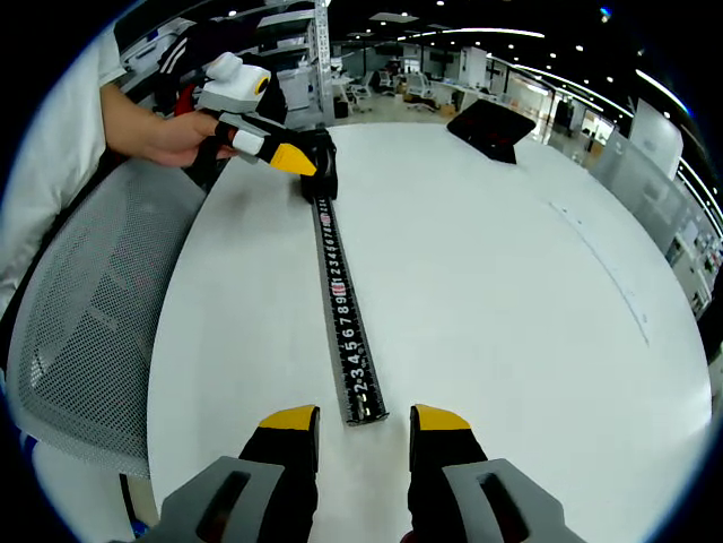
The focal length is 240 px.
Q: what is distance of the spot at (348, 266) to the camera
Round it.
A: approximately 9 in
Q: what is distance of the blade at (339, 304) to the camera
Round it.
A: approximately 7 in
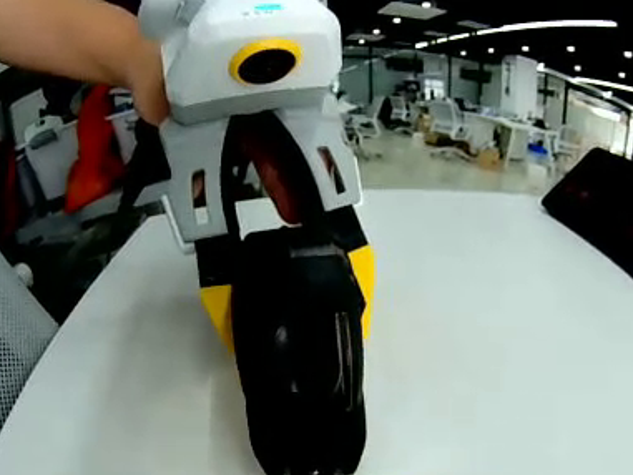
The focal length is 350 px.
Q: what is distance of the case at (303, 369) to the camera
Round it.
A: approximately 4 in
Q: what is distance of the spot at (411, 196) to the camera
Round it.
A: approximately 18 in
